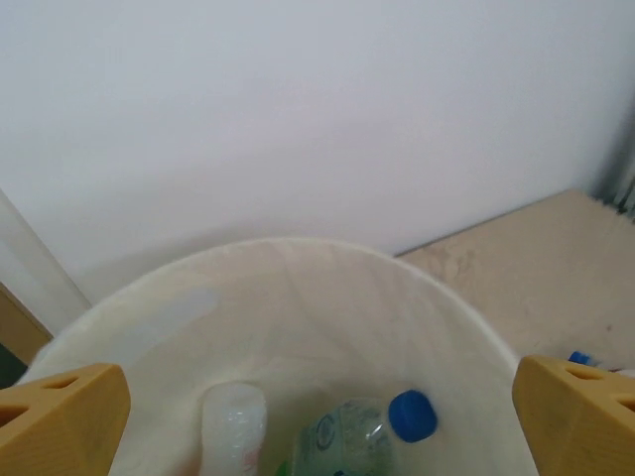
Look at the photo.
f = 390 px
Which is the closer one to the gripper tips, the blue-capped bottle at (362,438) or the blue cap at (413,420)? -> blue cap
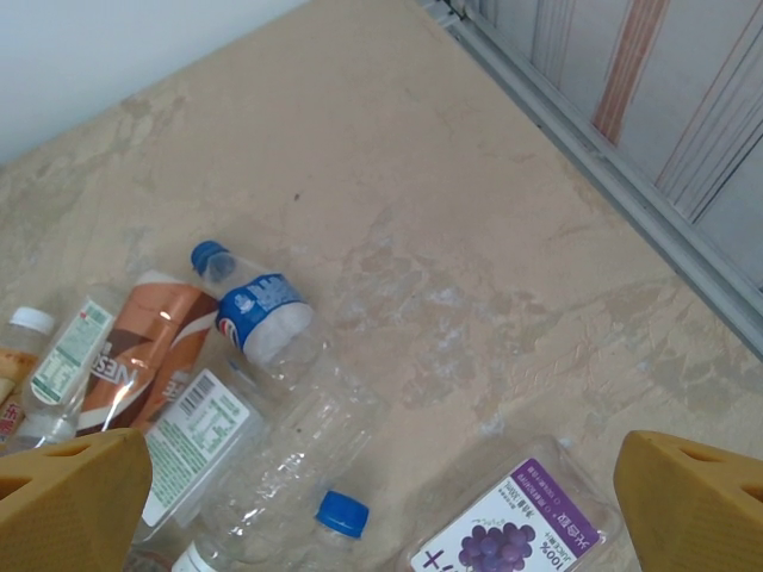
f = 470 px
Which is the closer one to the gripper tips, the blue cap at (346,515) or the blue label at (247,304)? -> blue cap
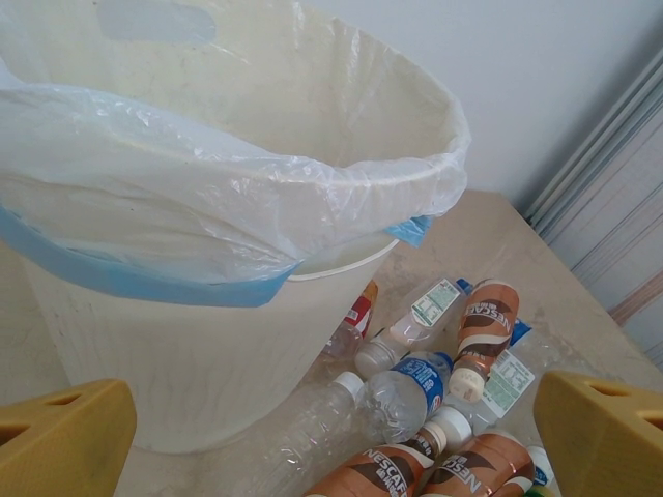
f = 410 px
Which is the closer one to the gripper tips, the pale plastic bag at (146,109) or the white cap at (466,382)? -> pale plastic bag
